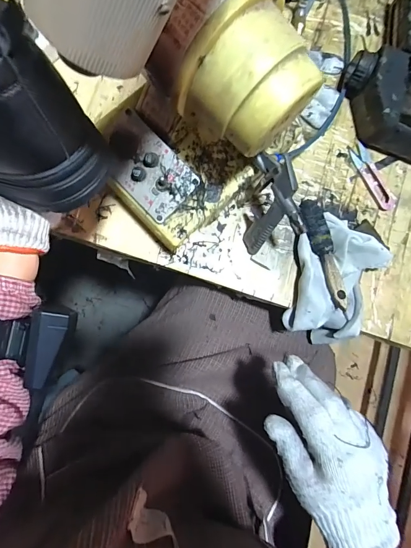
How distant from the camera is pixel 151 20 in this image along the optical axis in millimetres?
167

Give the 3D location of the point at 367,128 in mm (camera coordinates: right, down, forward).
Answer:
(216, -194, 469)

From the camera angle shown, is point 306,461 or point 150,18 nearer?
point 150,18

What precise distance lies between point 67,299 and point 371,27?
84.2 centimetres

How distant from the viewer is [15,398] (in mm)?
306

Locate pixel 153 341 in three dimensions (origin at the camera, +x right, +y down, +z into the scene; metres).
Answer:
(-0.068, 0.088, 0.457)

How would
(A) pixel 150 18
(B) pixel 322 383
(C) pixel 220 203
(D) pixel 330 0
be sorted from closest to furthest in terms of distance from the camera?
(A) pixel 150 18, (B) pixel 322 383, (C) pixel 220 203, (D) pixel 330 0

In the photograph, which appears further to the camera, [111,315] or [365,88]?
[111,315]

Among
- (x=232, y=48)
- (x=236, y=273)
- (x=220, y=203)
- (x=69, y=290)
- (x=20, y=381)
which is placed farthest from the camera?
(x=69, y=290)

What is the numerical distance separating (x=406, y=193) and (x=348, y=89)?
165 mm

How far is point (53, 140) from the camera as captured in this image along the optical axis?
24.5 centimetres

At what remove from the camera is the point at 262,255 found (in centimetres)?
45.8

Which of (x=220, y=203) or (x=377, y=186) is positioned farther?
(x=377, y=186)

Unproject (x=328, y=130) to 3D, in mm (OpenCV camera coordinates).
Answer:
(172, -201, 492)

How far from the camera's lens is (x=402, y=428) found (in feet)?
3.17

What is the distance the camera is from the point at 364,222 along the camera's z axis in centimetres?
48.1

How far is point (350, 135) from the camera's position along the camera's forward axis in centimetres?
49.3

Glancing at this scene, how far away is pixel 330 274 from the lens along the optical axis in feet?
1.45

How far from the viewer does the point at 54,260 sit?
0.90 m

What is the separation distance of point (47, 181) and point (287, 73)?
199 mm

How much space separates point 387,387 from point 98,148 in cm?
91.8

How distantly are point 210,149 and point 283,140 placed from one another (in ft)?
0.29

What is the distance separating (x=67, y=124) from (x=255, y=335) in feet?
1.20
